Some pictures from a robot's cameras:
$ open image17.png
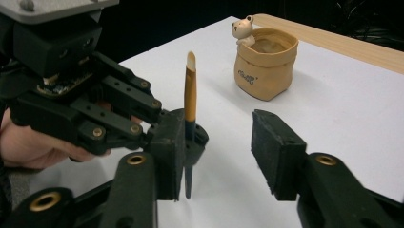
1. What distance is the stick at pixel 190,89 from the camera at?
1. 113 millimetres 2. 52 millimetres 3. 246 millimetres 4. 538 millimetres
1.
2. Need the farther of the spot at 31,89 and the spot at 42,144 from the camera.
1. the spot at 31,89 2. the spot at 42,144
2.
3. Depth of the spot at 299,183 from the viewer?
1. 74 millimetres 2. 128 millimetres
1.
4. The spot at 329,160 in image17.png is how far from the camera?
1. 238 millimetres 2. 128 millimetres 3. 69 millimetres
3.
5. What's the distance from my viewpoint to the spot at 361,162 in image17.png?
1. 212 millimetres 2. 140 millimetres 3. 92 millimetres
1.
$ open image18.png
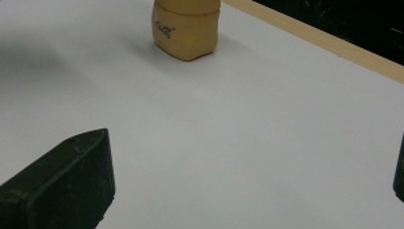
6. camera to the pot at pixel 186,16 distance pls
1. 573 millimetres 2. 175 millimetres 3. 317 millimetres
3.
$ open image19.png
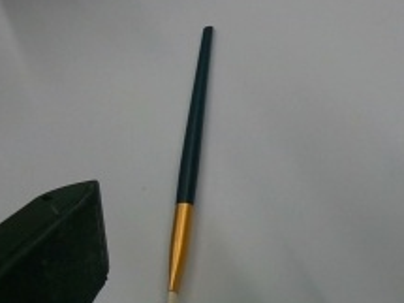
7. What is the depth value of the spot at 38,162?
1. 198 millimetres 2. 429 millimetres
1.
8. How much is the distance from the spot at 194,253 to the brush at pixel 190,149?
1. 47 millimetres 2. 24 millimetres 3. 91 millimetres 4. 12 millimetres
1.
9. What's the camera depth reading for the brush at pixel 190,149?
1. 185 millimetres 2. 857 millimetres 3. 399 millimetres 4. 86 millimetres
1.
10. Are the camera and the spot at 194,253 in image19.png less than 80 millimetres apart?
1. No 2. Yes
1.
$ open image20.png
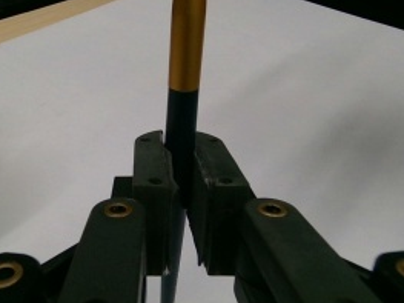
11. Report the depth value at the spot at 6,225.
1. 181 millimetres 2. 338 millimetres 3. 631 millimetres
1.
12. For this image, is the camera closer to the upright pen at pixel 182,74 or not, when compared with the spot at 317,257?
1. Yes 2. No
2.
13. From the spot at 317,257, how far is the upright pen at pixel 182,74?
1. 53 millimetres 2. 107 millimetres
1.
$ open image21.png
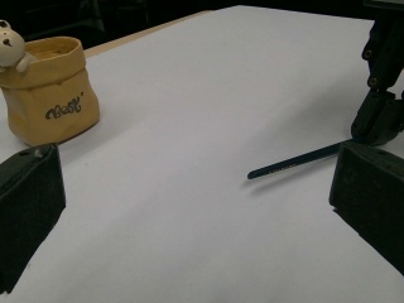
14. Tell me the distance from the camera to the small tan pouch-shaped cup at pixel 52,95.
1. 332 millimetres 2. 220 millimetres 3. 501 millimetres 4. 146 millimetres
2.
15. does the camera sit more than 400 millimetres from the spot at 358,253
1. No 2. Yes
1.
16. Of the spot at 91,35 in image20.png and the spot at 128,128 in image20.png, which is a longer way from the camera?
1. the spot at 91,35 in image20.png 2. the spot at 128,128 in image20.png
1.
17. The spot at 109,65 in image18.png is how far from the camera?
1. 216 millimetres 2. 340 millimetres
2.
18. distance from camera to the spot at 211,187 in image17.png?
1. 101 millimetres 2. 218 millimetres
2.
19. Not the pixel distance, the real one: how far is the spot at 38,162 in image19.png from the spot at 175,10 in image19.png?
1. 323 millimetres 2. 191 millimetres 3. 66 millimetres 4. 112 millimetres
4.
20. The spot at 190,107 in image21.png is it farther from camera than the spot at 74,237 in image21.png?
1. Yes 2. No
1.
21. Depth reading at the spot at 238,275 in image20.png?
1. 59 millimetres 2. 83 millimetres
2.
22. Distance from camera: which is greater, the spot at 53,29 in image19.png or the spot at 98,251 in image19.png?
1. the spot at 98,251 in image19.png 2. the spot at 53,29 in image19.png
2.
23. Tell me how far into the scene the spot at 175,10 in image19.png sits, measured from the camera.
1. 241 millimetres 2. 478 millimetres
1.
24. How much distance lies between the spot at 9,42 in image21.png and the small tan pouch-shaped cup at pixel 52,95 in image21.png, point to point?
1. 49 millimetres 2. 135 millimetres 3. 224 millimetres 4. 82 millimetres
1.
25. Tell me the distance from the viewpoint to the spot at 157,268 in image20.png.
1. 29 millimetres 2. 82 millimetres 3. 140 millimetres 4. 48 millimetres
2.
